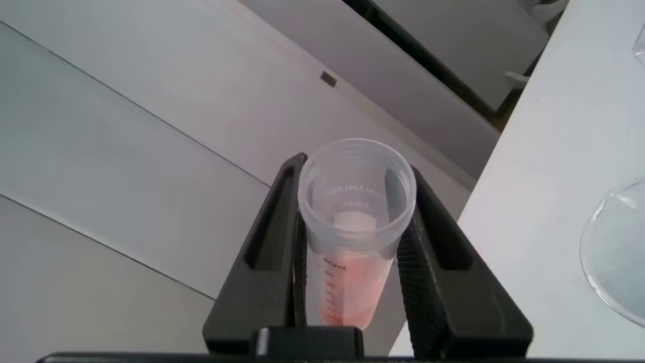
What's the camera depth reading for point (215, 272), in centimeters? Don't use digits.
One hundred one centimetres
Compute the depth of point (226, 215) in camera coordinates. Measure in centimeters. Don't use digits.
One hundred two centimetres
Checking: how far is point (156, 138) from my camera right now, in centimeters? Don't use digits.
Ninety-six centimetres
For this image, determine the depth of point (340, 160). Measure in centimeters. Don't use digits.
Eleven centimetres
